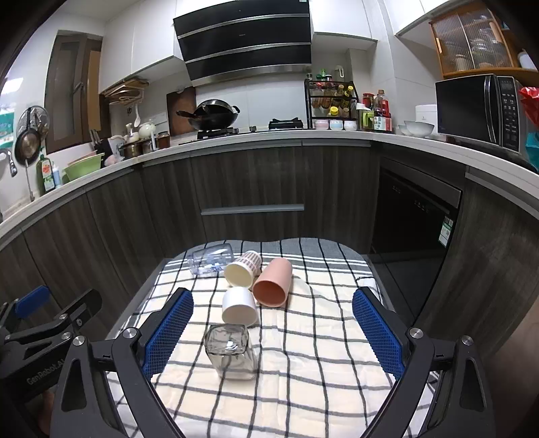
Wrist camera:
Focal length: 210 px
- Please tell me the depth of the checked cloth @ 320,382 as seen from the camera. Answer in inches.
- around 10.4 in
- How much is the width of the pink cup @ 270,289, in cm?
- around 6.8 cm
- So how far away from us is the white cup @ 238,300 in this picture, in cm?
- around 37.1 cm
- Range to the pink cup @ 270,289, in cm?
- around 44.5 cm
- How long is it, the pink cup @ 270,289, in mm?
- around 117 mm
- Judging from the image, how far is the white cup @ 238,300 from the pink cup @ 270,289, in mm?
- around 94 mm
